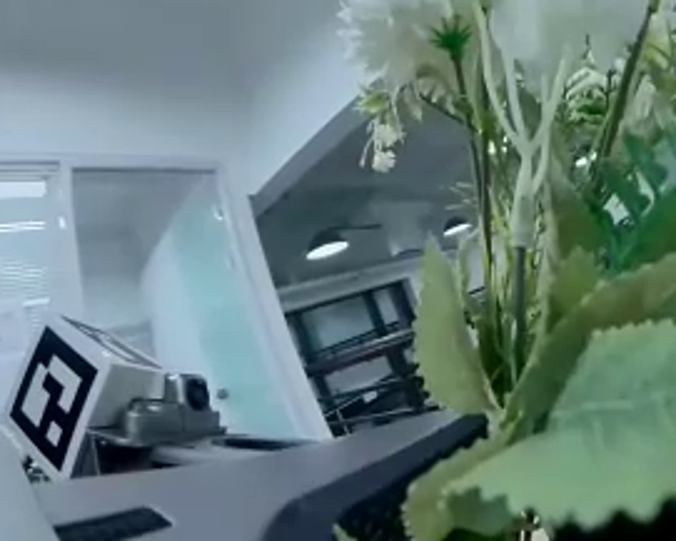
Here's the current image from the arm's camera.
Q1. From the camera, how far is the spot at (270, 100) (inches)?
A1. 93.1 in

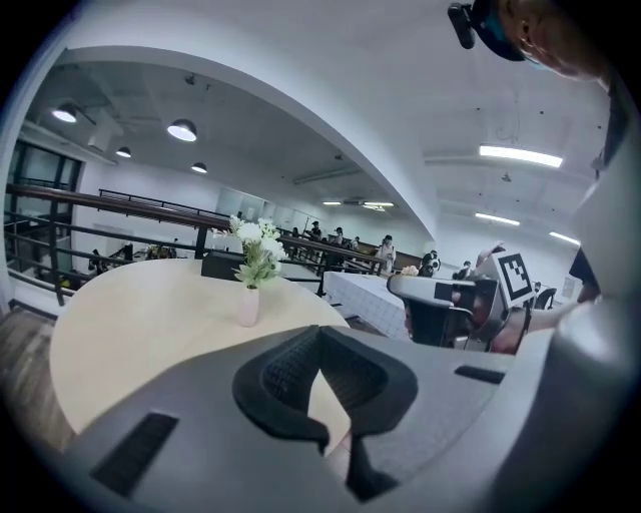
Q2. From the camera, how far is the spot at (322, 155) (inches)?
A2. 139.6 in

